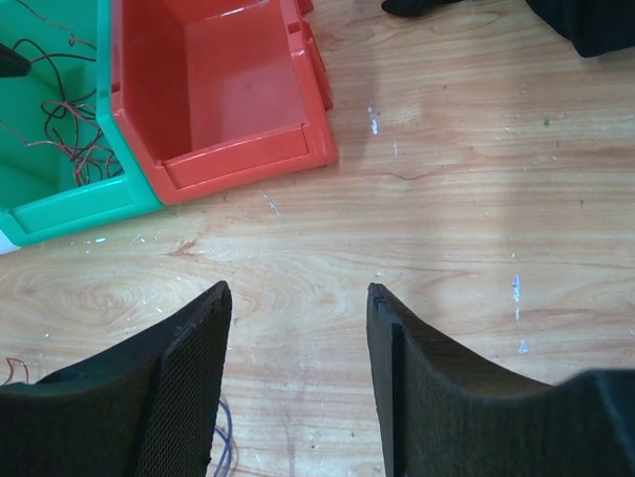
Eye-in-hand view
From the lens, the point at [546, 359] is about 23.7 cm away.
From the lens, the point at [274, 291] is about 29.0 cm away.
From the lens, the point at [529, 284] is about 25.0 cm away.
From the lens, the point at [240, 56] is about 34.8 cm away.
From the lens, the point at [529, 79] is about 28.2 cm away.
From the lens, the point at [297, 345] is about 27.7 cm away.
